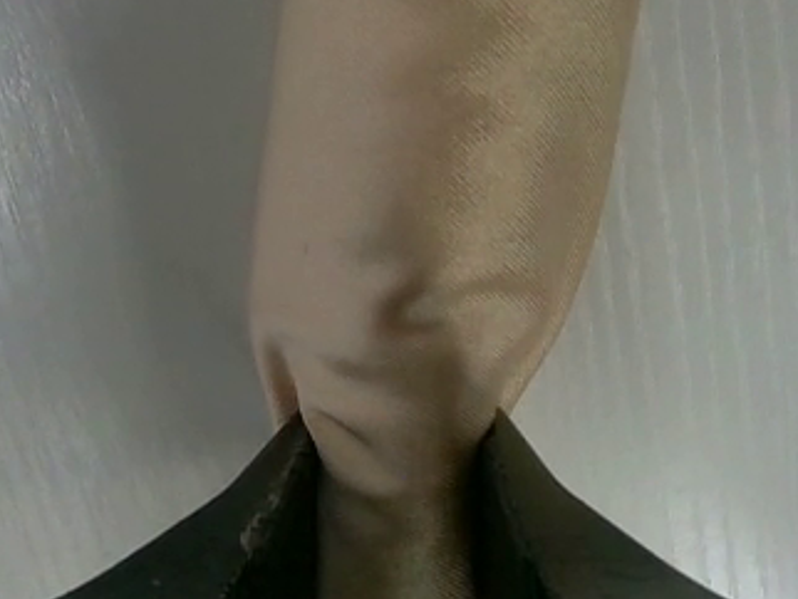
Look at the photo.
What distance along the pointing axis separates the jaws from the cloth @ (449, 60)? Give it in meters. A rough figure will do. 0.01
